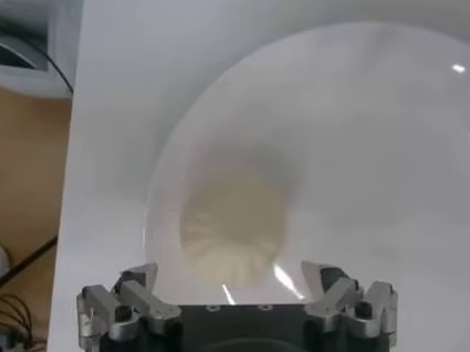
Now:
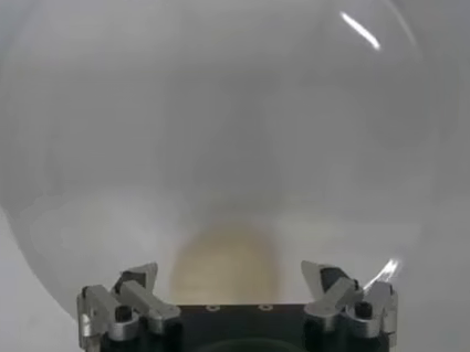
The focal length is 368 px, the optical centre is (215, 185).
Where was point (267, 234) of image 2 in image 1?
hidden
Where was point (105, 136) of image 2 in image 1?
[242, 205]
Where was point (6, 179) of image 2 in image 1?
[149, 228]
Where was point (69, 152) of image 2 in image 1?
[207, 214]
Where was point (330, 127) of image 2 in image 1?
[465, 240]
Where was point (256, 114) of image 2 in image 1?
[391, 212]
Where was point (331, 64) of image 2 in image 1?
out of view
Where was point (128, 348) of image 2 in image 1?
on the gripper
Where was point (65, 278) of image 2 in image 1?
hidden
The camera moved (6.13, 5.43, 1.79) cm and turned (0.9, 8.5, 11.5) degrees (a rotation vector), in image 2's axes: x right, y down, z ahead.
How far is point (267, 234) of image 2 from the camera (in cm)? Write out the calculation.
In image 1: hidden, so can't triangulate
Depth ≈ 27.7 cm
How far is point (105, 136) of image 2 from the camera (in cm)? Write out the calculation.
In image 1: (242, 205)
Lens distortion: small
Corrected for the turn = (242, 205) rotated by (-0.9, -8.5, -11.5) degrees = (192, 210)
Shift in x = 192 − 105 = 87 px
Pixels from centre = 192 − 215 = -23 px
Depth = (focal length × move right − pixels from centre × move ahead) / shift = (368 × 6.13 − (-23) × 1.79) / 87 = (2255.84 − (-41.17)) / 87 = 2297.01 / 87 = 26.4 cm
